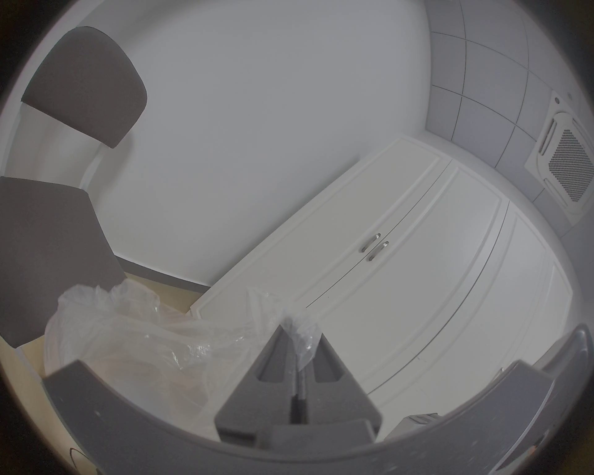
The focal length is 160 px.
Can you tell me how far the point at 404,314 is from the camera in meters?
0.460

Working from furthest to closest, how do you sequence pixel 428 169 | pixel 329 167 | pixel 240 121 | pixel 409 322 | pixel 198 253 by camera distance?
pixel 329 167, pixel 198 253, pixel 428 169, pixel 240 121, pixel 409 322

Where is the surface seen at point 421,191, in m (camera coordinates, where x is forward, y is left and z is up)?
(0.609, -0.578, 0.217)

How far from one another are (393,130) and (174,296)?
2.083 metres

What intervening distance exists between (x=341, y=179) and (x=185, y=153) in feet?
2.424

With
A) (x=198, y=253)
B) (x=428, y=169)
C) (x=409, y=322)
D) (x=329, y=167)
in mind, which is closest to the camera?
(x=409, y=322)

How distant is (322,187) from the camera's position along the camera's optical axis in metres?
1.095

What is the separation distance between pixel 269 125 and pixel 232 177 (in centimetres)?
29.4

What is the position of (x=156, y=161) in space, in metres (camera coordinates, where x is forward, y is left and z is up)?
(0.455, 0.539, 0.296)

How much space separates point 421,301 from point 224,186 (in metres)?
0.949

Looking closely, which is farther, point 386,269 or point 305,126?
point 305,126

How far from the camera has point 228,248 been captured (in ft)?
3.239

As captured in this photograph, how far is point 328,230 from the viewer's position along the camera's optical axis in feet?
2.339

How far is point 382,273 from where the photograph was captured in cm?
55.1

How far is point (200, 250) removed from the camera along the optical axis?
86.3cm

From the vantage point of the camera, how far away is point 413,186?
25.05 inches

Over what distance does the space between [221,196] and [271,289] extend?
19.85 inches

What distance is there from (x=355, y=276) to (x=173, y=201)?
2.738 ft

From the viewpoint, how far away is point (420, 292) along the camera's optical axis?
1.531 feet

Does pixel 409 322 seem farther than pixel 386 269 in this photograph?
No

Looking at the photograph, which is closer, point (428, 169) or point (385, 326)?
point (385, 326)

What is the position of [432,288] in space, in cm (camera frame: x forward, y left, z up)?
(45.3, -49.0, -18.0)

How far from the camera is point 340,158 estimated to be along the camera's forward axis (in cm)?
99.9
